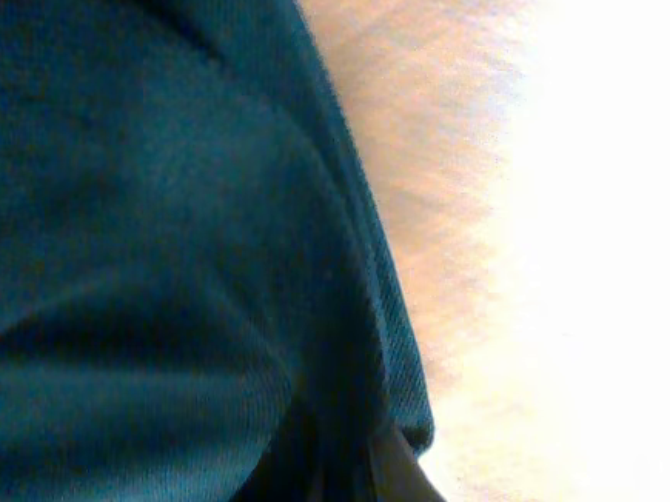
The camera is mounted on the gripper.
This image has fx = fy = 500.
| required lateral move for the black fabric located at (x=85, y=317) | left |
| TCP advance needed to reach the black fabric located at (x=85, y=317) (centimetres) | 3 |
